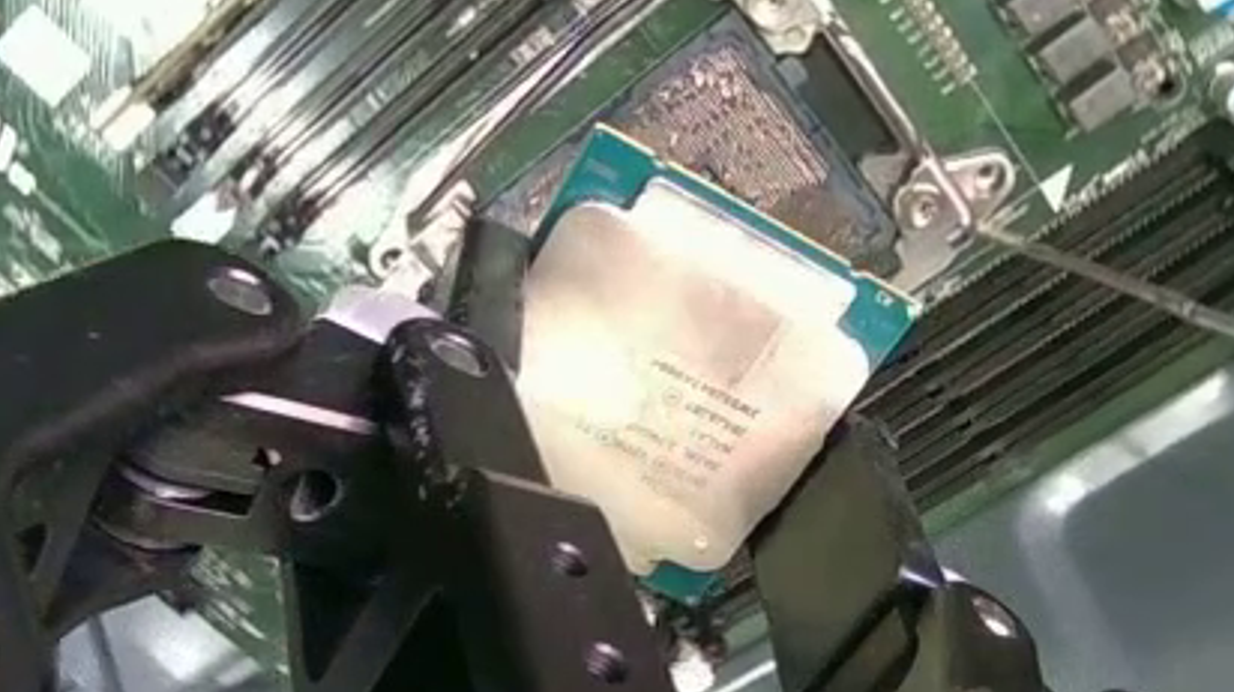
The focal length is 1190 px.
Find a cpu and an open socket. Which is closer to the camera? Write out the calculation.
Cpu: at (684, 363), depth ≈ 14.2 cm
Open socket: at (768, 100), depth ≈ 20.5 cm
Compare the depths: 14.2 < 20.5
Closer to the camera: cpu
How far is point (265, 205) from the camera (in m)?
0.215
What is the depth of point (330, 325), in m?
0.118
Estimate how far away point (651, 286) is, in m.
0.137
